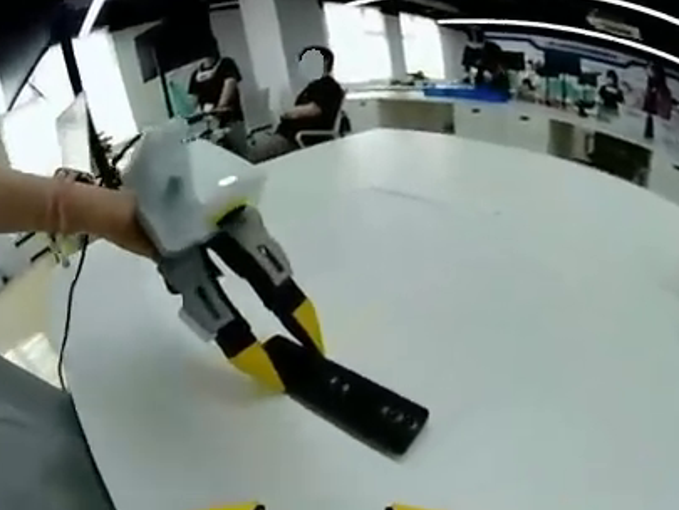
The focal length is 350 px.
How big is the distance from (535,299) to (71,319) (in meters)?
0.60

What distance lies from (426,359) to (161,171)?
23.5cm

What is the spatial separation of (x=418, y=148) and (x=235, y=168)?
0.82 metres

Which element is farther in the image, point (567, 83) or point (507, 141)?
point (567, 83)

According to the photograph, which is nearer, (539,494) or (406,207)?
(539,494)

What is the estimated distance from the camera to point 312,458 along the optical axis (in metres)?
0.20

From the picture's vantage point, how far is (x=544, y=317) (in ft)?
0.98

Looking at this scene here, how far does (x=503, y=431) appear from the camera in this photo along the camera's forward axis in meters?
0.20

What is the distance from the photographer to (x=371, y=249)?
17.41 inches

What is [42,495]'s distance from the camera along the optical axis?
0.16m

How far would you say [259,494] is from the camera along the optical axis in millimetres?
183

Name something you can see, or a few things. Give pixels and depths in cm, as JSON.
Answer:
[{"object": "remote control", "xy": [351, 396], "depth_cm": 23.0}]

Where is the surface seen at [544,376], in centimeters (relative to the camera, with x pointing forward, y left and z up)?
(24.0, -16.8, -8.8)

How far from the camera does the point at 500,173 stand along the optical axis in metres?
0.71

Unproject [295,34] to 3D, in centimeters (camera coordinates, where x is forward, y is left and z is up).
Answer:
(326.8, 41.0, 242.1)

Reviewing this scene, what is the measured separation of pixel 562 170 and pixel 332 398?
0.84 metres

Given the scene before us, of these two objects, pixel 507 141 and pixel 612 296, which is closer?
pixel 612 296

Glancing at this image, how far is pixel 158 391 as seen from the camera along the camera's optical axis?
0.27 meters
